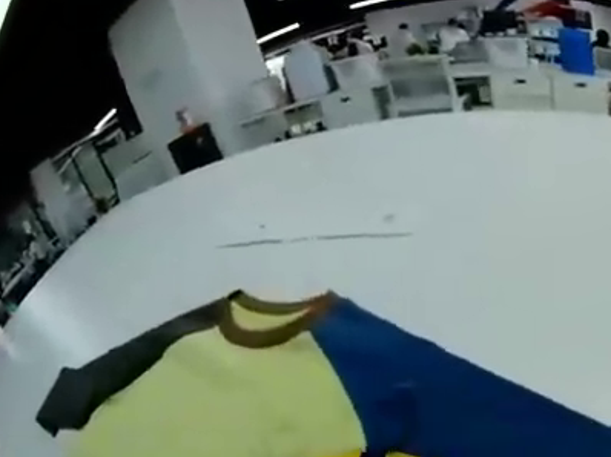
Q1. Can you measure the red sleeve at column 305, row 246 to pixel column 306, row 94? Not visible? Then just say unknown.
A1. unknown

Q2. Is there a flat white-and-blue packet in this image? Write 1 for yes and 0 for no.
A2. 0

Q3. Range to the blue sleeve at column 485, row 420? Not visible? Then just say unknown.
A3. I'd estimate 0.14 m.

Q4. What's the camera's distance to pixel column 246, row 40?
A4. The camera is 3.01 m from pixel column 246, row 40.

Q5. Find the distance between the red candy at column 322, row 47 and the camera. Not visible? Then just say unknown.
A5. unknown

